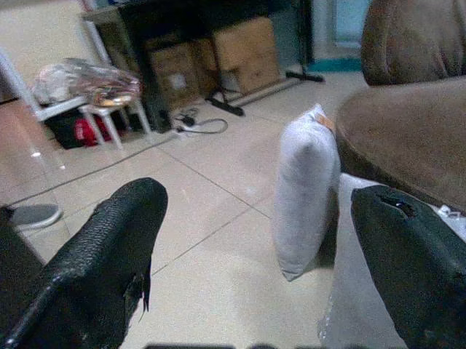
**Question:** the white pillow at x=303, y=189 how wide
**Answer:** ~13.4 cm.

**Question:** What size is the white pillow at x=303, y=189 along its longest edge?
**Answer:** ~46.9 cm.

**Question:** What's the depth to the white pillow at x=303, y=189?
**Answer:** ~66.2 cm.

